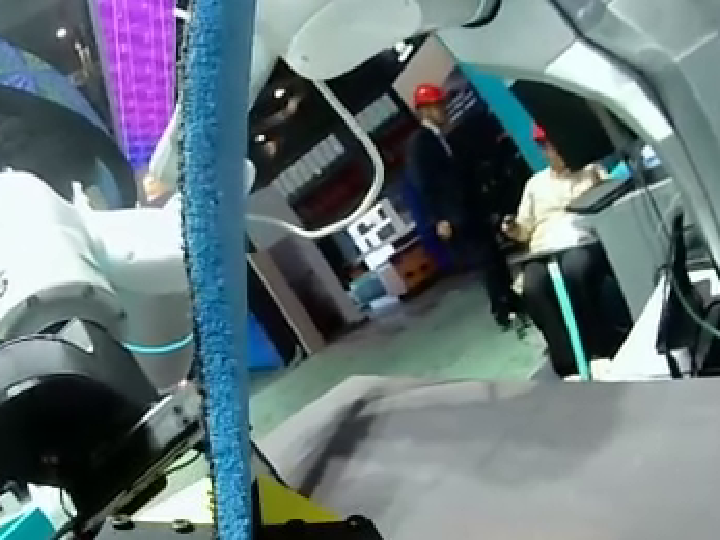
What's nearer the camera in this picture, the spot at pixel (420, 480) or the spot at pixel (357, 433)?

the spot at pixel (420, 480)

is the spot at pixel (362, 393) closer than 400 millimeters to the camera

nope

Which of these is closer to the viewer: the spot at pixel (561, 460) or the spot at pixel (582, 246)?

the spot at pixel (561, 460)

How far apart, point to point, are the spot at pixel (362, 393) and the spot at pixel (420, 480) in mm?

384 millimeters

From this vantage point, how far off is the spot at pixel (98, 374) in mm?

155 millimeters

What's the distance from my viewpoint to the spot at pixel (380, 250) in mm?

5837 millimeters

How far would I have to move to get from the spot at pixel (561, 460) to the spot at pixel (582, 246) in a straight line in mm?

1675 millimeters

